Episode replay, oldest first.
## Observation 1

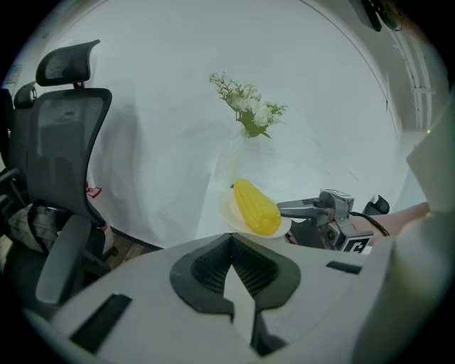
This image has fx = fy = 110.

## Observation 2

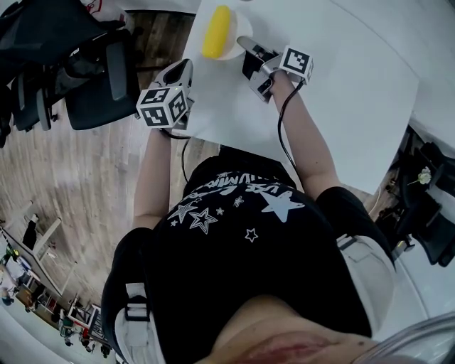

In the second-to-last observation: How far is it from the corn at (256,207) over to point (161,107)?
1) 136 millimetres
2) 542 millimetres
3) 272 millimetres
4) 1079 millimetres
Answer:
2)
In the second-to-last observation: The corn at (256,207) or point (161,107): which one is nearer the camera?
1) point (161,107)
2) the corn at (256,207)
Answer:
2)
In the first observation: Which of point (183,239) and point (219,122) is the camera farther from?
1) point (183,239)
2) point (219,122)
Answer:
1)
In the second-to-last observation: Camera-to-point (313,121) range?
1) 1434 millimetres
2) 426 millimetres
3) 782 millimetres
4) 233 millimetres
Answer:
2)
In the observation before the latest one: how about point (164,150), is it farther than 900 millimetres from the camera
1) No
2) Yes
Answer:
1)
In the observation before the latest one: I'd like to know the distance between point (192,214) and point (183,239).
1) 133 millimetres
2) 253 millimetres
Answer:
2)
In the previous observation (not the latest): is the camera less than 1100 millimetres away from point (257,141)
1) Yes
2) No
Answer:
1)
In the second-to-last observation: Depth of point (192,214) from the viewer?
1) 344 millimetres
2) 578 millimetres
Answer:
2)
